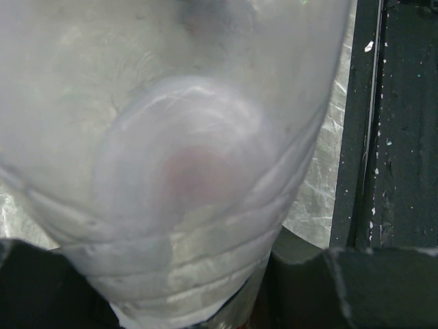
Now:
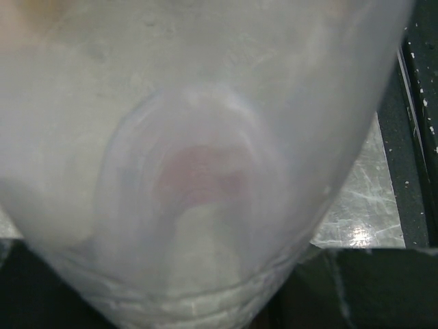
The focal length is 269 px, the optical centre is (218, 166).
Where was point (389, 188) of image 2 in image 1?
[333, 187]
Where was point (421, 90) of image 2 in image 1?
[379, 124]
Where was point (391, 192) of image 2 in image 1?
[333, 191]
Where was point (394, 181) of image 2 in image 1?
[338, 186]
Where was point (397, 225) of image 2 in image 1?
[330, 217]
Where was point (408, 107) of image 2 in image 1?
[366, 136]
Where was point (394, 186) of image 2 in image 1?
[337, 189]
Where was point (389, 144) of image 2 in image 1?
[343, 158]
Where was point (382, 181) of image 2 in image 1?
[329, 180]
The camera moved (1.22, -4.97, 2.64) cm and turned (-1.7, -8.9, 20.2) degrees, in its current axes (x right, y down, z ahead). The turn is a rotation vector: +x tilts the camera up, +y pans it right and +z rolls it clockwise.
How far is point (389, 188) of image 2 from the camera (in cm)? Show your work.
Same point in image 1: (333, 187)
Lens distortion: small
Corrected for the turn = (333, 187) rotated by (1.7, 8.9, -20.2) degrees = (384, 128)
Parallax in y = 128 − 188 = -60 px
Pixels from centre = 128 − 166 = -38 px
Depth = (focal length × move down − pixels from centre × move ahead) ÷ parallax = (269 × (-4.97) − (-38) × 2.64) ÷ (-60) = (-1336.93 − (-100.32)) ÷ (-60) = -1236.61 ÷ (-60) = 20.6 cm
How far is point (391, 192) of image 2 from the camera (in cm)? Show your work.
Same point in image 1: (333, 191)
Lens distortion: small
Corrected for the turn = (333, 191) rotated by (1.7, 8.9, -20.2) degrees = (386, 132)
Parallax in y = 132 − 192 = -60 px
Pixels from centre = 132 − 166 = -34 px
Depth = (focal length × move down − pixels from centre × move ahead) ÷ parallax = (269 × (-4.97) − (-34) × 2.64) ÷ (-60) = (-1336.93 − (-89.76)) ÷ (-60) = -1247.17 ÷ (-60) = 20.8 cm
